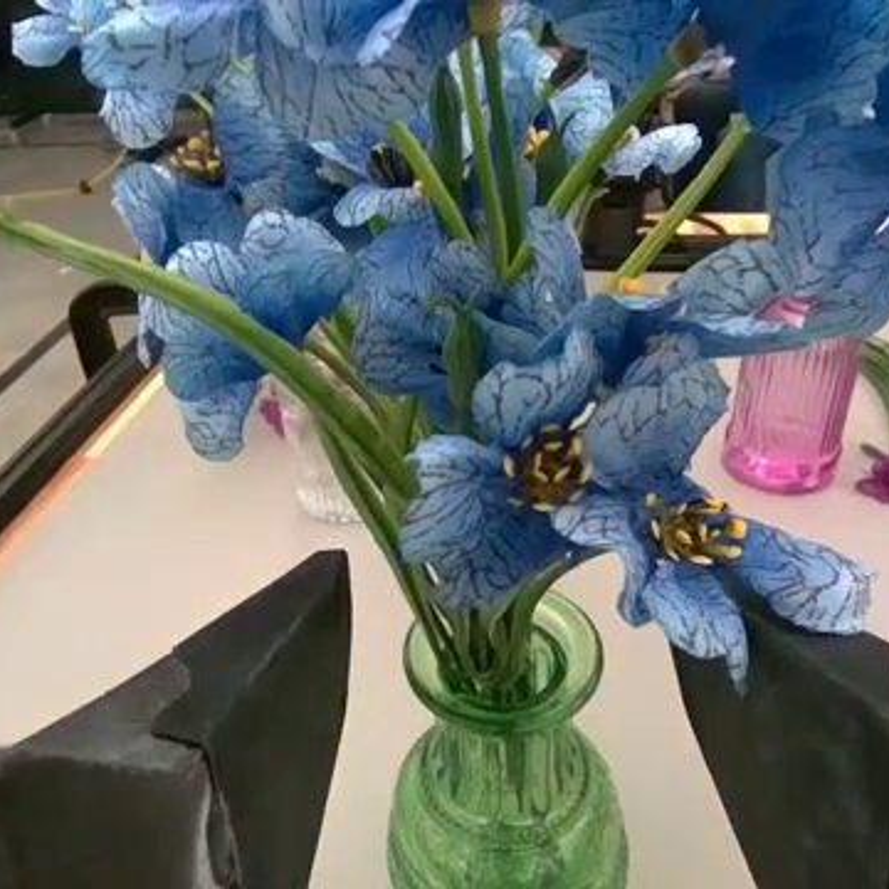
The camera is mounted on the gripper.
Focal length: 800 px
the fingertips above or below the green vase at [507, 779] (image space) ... above
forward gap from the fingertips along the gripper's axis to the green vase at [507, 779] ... 7.1 centimeters
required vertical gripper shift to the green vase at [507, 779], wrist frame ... 9.6 centimeters down
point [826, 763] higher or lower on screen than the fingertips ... lower
